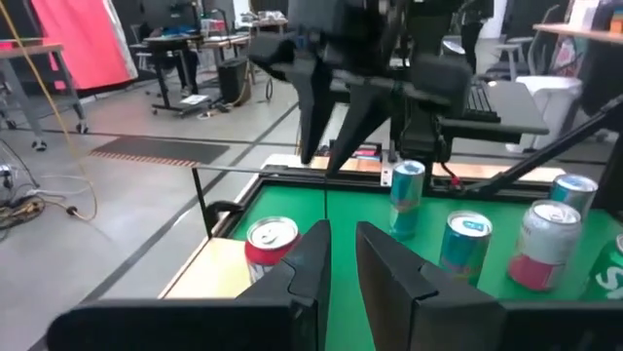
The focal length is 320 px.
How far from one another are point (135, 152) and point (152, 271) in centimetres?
183.9

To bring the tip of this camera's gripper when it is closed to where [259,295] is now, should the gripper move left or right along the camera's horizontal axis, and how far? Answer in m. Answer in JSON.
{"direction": "left", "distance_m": 0.020}

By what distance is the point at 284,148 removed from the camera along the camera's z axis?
3.05 metres

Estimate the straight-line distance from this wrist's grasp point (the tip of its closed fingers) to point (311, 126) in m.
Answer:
0.17

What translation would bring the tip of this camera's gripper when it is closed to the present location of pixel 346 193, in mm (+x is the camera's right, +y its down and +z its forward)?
(62, 15, 607)

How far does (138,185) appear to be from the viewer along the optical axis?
2.54 metres

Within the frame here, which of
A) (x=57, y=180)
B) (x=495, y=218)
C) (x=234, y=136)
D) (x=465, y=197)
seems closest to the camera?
(x=495, y=218)

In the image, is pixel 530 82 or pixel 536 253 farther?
pixel 530 82

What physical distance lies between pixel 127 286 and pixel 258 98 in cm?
355.9

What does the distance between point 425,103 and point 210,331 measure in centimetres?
26.0

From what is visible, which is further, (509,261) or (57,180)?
(57,180)

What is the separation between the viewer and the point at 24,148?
3.31 m

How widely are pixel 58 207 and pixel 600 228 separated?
297.3 cm

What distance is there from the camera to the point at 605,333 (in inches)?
1.40

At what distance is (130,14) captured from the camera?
189.01 inches

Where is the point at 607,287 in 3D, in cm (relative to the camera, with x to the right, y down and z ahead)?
(34.5, 12.8, 36.7)

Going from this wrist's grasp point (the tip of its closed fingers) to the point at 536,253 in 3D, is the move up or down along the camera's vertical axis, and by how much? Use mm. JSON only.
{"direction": "down", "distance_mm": 85}

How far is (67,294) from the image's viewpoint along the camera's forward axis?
1.57 m

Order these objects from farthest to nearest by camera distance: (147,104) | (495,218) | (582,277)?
(147,104) → (495,218) → (582,277)

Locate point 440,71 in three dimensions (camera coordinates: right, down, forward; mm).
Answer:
(84, -71, 209)

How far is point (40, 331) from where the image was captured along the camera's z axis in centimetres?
139.3

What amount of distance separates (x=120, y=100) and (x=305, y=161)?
18.375 ft

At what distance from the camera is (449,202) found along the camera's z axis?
0.67 meters

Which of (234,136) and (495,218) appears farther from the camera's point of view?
(234,136)

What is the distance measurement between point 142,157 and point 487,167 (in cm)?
305.2

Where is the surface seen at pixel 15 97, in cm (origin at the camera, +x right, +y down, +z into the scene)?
(-308.1, -82.6, 321.5)

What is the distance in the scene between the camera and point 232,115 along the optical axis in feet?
13.22
